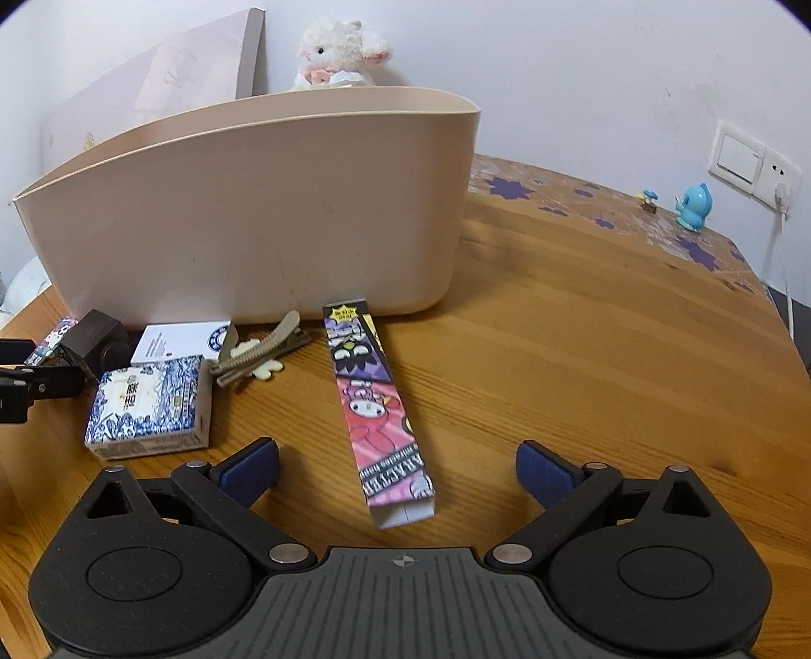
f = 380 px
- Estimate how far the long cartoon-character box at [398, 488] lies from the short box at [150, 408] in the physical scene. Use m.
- 0.116 meters
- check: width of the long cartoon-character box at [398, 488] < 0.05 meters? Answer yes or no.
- yes
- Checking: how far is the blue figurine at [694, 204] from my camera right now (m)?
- 0.372 meters
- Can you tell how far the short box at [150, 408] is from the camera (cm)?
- 14.3 centimeters
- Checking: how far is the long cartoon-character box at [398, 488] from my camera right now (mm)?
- 124 millimeters
